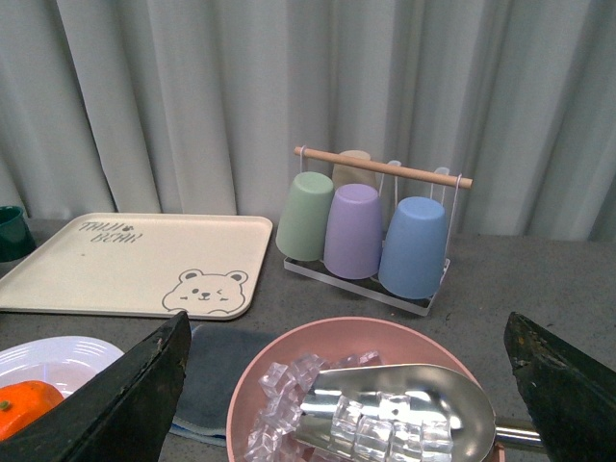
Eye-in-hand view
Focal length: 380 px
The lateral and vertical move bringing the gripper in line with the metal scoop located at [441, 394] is nine centimetres to the right and eighteen centimetres down.
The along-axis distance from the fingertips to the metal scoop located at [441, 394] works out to twelve centimetres.
